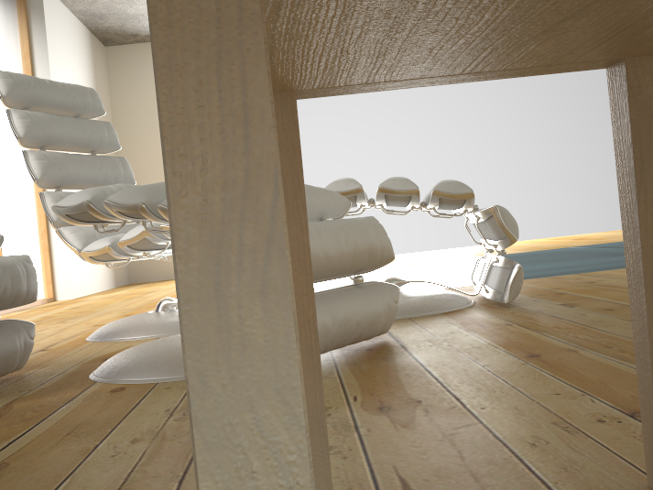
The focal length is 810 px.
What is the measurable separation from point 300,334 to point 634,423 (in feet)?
1.65

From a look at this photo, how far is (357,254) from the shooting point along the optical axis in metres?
1.81

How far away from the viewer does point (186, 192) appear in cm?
28

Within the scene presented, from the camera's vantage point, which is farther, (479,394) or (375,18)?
(479,394)

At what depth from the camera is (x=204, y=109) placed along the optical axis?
0.28 meters

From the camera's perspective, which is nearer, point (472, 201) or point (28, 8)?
point (472, 201)

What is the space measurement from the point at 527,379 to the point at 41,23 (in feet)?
18.9

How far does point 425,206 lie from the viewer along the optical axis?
2.50 m

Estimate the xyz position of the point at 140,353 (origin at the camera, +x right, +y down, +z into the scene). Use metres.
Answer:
(-0.42, 0.24, 1.84)

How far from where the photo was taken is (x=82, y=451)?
3.80 ft

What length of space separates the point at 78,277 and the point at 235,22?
6.42 m

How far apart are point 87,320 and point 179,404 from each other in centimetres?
248

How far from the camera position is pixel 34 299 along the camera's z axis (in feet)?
6.69

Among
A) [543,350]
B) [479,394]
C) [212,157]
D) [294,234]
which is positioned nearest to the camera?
[212,157]

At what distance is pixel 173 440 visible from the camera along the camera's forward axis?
116 centimetres

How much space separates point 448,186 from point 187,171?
7.04 feet

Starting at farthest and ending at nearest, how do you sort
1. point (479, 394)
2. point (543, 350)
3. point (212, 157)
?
point (543, 350) > point (479, 394) > point (212, 157)

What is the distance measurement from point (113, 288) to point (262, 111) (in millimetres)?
7405

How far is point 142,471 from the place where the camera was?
1015 mm

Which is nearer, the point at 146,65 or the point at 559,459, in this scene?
the point at 559,459

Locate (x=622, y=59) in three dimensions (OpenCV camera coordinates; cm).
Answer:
(25, -16, 69)

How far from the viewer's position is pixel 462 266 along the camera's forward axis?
4861 mm

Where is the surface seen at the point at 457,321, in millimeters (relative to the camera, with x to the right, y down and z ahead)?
(351, 203, 2193)
